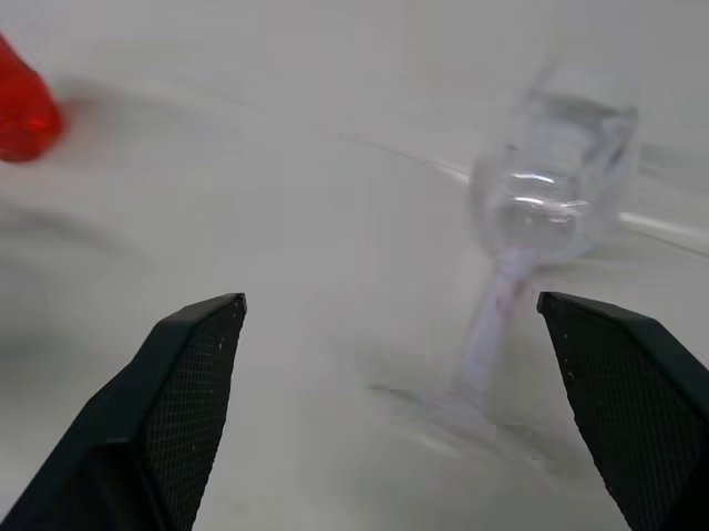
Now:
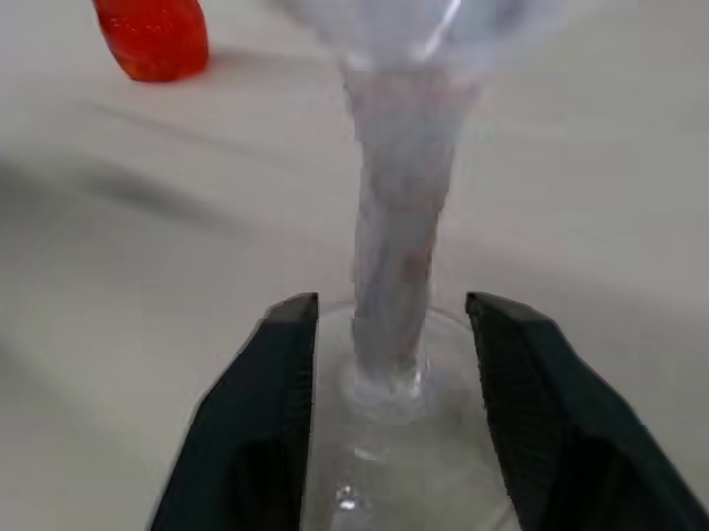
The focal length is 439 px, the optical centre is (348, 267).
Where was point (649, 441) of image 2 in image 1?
on the gripper
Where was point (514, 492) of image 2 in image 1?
on the gripper
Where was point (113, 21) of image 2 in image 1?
out of view
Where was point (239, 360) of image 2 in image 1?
on the gripper
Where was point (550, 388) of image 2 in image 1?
on the gripper
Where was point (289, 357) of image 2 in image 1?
on the gripper
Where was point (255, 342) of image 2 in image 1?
on the gripper
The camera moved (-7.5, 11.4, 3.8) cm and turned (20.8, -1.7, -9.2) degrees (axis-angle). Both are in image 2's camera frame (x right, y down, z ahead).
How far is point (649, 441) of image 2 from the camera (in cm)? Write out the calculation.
Match in image 1: it moves with the camera, so can't triangulate
Depth ≈ 6.2 cm
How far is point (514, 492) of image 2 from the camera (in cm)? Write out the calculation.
Match in image 1: it moves with the camera, so can't triangulate
Depth ≈ 7.4 cm
